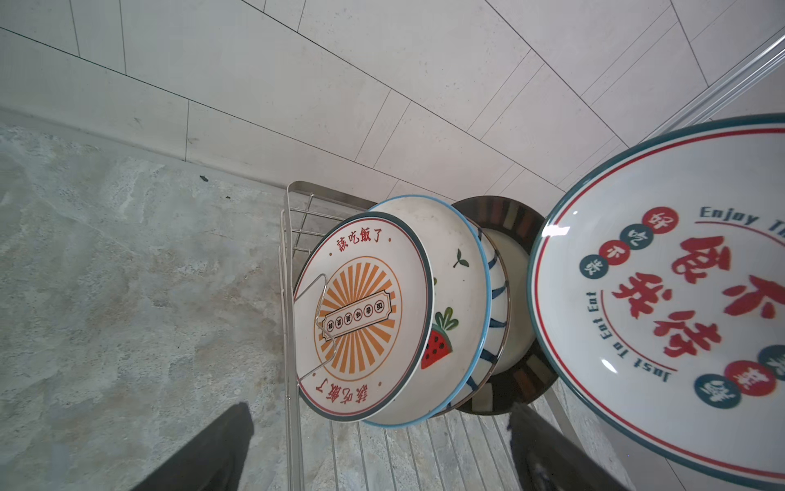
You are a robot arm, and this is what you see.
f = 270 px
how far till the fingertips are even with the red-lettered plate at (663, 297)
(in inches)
3.8

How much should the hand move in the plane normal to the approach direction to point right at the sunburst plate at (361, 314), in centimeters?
left 1.5, then down 7.1

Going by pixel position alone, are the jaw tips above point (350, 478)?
yes

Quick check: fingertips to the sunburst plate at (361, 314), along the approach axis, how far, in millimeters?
150

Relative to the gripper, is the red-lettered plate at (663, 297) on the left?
no

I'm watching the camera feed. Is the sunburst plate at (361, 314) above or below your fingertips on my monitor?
above

